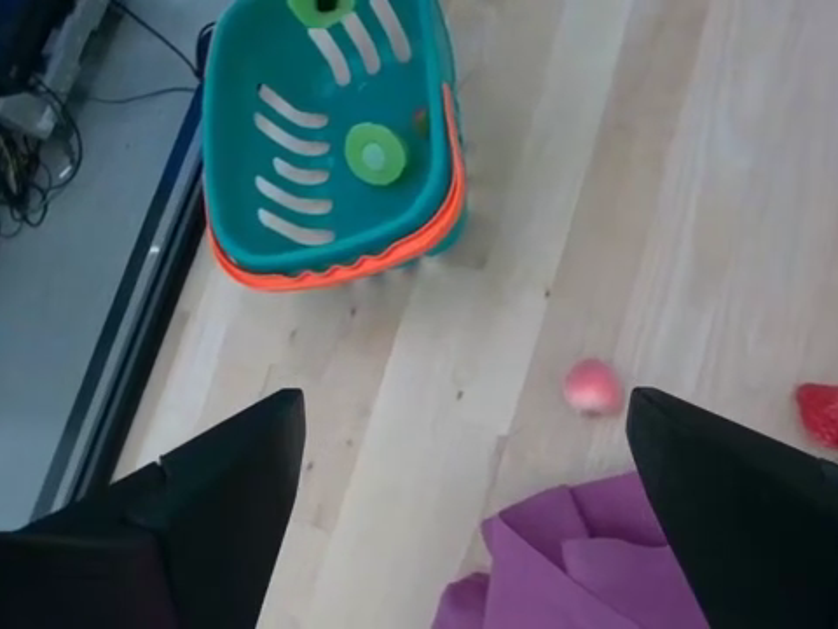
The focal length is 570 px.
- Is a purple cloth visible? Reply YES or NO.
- YES
